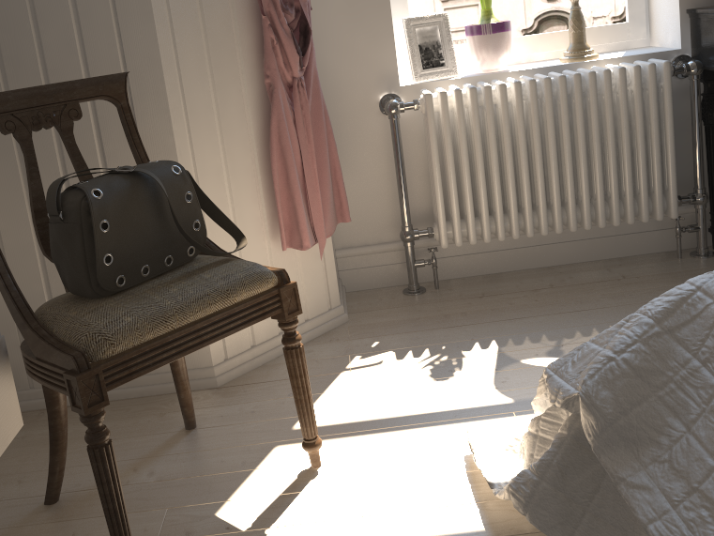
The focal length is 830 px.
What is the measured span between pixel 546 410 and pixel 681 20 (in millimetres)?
1729

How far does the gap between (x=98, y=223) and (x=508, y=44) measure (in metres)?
1.73

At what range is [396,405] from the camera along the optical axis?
210 centimetres

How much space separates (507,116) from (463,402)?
101cm

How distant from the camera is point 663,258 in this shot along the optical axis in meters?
2.88

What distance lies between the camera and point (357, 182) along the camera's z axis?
2.84m

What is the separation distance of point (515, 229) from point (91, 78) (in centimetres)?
147

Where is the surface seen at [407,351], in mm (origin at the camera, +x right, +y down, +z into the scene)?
(143, 234, 2400)

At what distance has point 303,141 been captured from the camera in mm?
2383

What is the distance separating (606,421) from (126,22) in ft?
4.88

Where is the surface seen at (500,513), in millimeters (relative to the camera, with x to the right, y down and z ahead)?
(271, 460, 1638)

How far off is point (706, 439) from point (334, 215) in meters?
1.56

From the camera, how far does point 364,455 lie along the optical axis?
1892 millimetres

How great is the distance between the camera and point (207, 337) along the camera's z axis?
1.62 meters

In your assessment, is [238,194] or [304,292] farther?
[304,292]

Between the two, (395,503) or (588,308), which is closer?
(395,503)

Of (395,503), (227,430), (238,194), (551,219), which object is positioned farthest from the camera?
(551,219)

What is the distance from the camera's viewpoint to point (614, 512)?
1.34 metres

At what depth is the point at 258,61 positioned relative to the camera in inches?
90.5

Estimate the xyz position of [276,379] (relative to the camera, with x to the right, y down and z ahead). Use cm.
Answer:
(-22, 31, 232)

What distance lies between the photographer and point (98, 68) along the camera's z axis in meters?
2.07

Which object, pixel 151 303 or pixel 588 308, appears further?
pixel 588 308

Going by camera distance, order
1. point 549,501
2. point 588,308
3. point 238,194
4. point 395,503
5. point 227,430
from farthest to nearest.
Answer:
point 588,308, point 238,194, point 227,430, point 395,503, point 549,501
